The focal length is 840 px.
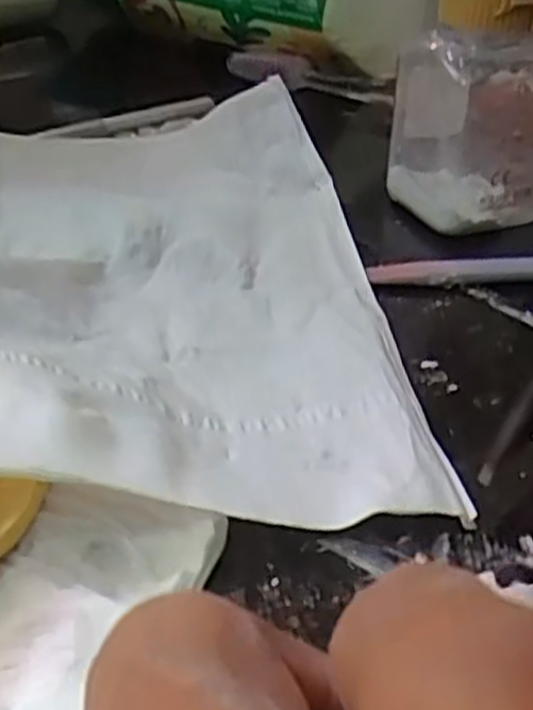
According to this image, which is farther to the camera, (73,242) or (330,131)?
(330,131)

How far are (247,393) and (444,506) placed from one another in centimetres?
5.6

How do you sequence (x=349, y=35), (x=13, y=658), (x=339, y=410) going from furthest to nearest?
(x=349, y=35)
(x=339, y=410)
(x=13, y=658)

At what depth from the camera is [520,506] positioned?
6.34 inches

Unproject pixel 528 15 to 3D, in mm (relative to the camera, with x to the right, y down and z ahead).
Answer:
(71, -91, 236)

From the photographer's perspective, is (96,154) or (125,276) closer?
(125,276)

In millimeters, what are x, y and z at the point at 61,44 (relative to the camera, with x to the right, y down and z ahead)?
(-109, -166, 493)

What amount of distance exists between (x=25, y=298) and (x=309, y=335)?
2.62 inches

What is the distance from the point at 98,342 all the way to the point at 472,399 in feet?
0.290

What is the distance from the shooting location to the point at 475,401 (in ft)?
0.624

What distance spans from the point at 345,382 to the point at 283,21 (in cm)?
22.8

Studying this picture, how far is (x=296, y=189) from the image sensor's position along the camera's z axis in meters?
0.270

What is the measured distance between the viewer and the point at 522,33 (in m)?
0.239

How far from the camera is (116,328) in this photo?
8.32 inches

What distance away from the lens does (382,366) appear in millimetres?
191

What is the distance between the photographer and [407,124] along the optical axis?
0.278m

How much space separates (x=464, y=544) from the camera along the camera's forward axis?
15.1 cm

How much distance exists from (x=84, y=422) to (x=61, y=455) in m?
0.012

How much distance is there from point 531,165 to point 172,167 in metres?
0.112

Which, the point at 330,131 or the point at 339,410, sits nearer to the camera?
the point at 339,410

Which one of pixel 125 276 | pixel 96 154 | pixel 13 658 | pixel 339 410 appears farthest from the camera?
pixel 96 154

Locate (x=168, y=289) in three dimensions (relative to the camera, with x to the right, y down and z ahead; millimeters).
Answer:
(-25, -16, 228)

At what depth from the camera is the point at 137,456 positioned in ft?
0.495
